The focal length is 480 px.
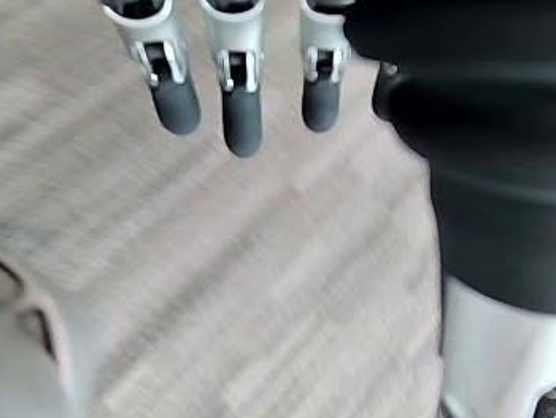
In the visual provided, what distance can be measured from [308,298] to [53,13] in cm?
47.4

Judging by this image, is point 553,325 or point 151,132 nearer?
point 553,325

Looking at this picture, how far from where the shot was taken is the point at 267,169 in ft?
2.21

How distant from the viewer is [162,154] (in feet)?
1.97

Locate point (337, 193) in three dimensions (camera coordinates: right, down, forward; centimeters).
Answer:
(9.2, -2.5, 72.9)

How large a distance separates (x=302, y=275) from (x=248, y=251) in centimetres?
9.4

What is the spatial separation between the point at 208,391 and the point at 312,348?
16.3 centimetres

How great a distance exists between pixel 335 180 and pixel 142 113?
0.29 metres

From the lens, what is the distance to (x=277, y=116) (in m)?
0.68

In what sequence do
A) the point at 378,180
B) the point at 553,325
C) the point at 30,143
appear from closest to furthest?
the point at 553,325 < the point at 30,143 < the point at 378,180

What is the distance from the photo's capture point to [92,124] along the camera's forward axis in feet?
1.85

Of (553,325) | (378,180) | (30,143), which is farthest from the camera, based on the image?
(378,180)

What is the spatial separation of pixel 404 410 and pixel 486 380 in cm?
67.2

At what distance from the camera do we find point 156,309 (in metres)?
0.59

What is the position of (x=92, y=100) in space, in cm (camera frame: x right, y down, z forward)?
(-20.9, -12.3, 56.4)

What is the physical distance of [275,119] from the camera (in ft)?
2.24

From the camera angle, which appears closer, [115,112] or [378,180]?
[115,112]

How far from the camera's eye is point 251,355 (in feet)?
2.15

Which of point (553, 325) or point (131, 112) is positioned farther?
point (131, 112)

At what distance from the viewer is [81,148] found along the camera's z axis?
556 mm

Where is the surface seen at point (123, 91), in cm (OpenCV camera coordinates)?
(-18.0, -13.8, 58.0)

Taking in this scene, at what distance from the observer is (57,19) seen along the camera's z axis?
552mm

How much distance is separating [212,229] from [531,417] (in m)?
0.49
